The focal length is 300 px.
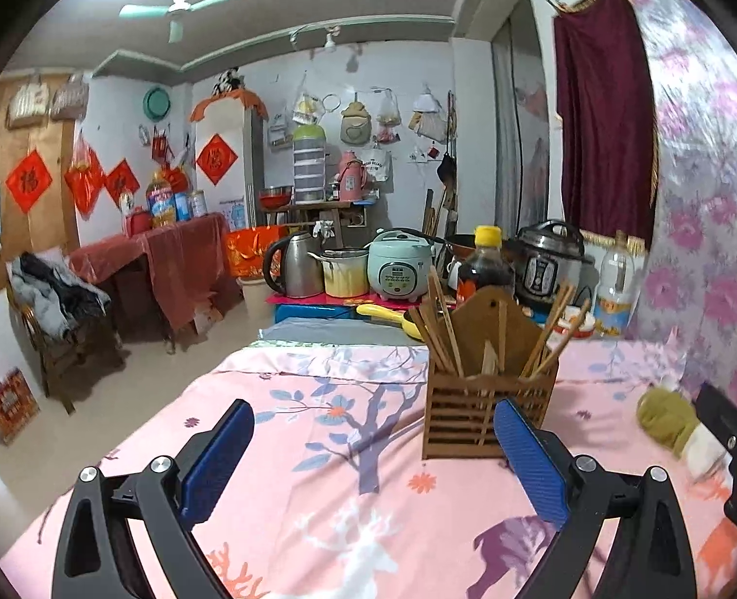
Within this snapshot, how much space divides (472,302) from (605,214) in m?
0.81

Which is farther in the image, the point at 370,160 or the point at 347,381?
the point at 370,160

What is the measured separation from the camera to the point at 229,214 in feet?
7.12

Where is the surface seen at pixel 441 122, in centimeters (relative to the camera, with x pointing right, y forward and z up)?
(56.5, 202.1, 141.1)

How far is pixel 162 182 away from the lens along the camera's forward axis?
4.439 feet

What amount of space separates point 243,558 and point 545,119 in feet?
9.19

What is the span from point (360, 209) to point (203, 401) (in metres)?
1.89

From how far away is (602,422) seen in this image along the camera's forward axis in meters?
0.32

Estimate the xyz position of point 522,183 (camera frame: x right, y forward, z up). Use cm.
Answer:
(117.7, 196.4, 91.2)

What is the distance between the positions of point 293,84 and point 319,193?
1.14 metres

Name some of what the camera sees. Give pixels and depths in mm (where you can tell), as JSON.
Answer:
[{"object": "slatted wooden utensil holder", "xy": [485, 414], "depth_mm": 293}, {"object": "plush toy", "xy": [665, 418]}, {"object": "dark sauce bottle", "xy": [485, 263], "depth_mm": 341}, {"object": "pink deer-print cloth", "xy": [324, 472], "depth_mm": 293}]

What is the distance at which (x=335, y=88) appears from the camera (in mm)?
2033

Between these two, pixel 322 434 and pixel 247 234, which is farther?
pixel 247 234

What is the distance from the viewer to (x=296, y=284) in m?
1.01

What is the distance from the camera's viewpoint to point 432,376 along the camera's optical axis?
29.5 centimetres

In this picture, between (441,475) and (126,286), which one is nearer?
(441,475)

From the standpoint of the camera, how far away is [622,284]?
0.59 metres

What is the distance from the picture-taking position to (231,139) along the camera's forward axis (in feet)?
6.39
